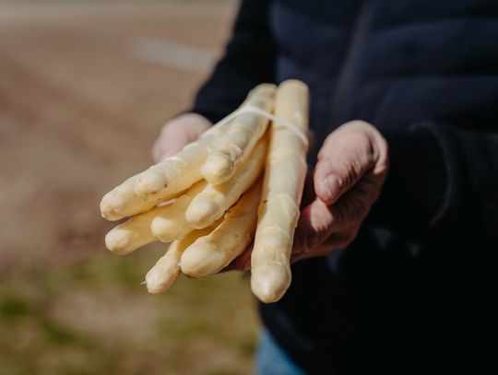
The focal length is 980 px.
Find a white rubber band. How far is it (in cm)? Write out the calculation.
Location: (268, 116)
Edges: (232, 111), (305, 133)
Size in the image = sqrt((305 - 232)^2 + (133 - 111)^2) = 76 px
Real size ≈ 5.6 cm
Depth = focal length * real size / size in the image = 980 * 5.6 / 76 = 72.2 cm
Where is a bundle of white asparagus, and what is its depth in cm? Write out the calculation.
Location: (222, 196)
Edges: (147, 274), (307, 123)
Size in the image = sqrt((307 - 147)^2 + (274 - 123)^2) = 220 px
Real size ≈ 14.1 cm
Depth = focal length * real size / size in the image = 980 * 14.1 / 220 = 62.8 cm
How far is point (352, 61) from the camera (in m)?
0.830
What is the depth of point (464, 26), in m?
0.780
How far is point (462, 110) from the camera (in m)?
0.781
